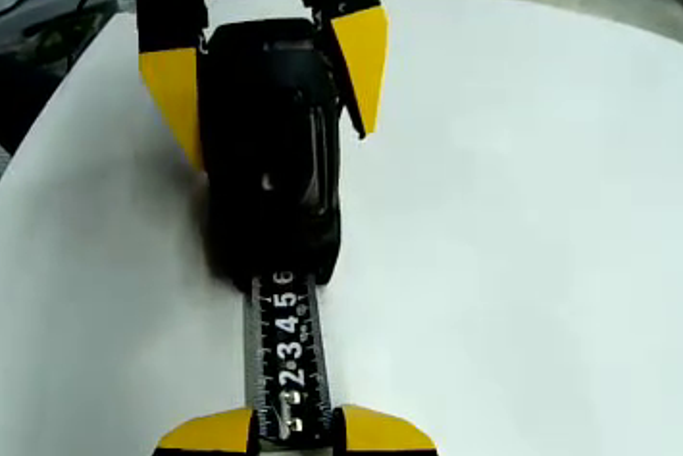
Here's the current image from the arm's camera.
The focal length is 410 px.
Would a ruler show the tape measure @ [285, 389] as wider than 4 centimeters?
no

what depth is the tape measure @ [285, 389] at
It's about 11.9 centimeters away.

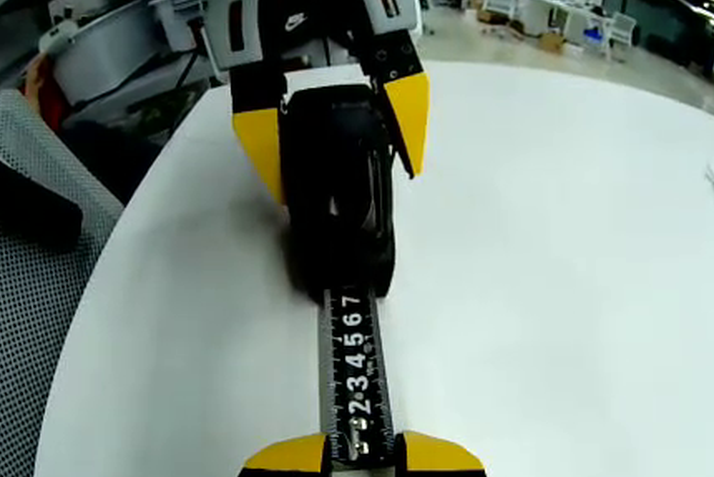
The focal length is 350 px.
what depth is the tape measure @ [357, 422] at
It's about 11.8 centimeters away.

